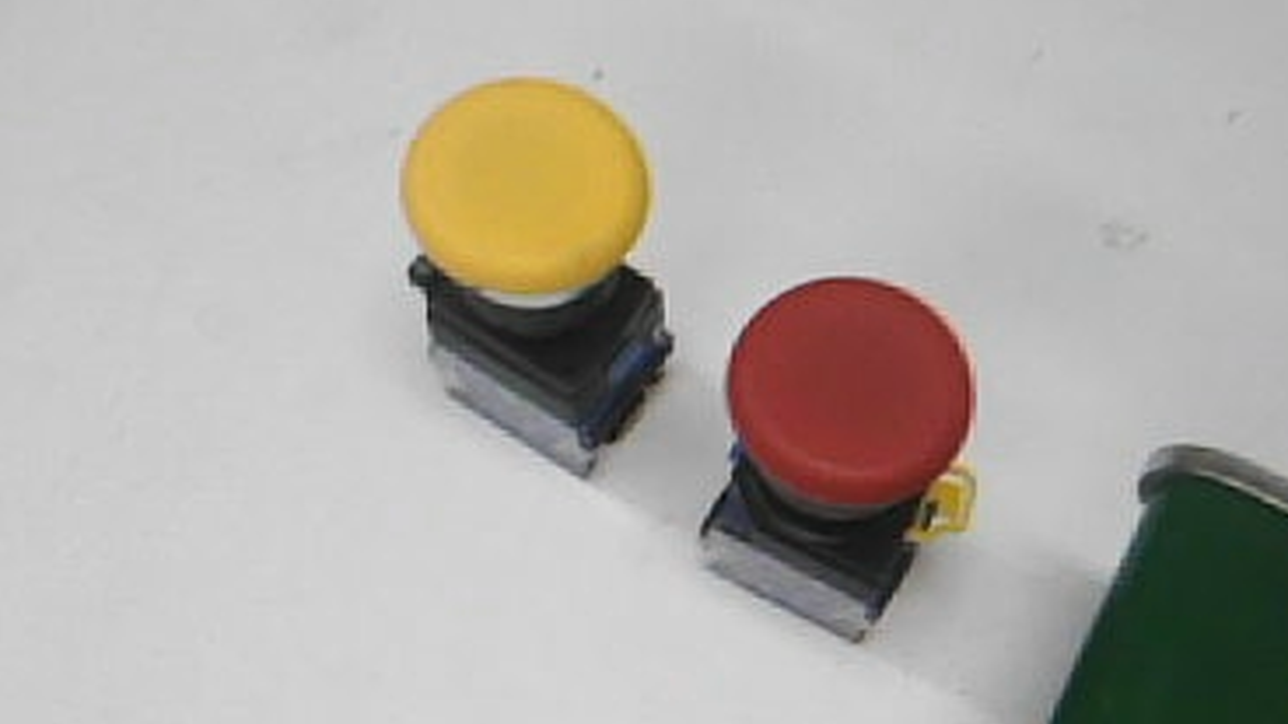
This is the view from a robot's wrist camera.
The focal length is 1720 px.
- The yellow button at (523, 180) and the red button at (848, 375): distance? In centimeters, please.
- My estimate is 6.0 cm.
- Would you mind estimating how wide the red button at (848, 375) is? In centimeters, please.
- About 3.7 cm across.
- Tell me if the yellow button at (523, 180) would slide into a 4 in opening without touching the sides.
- yes
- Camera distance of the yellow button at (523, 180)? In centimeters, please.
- It's 27.0 cm away.
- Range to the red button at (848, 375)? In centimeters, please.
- That's 26.5 cm.
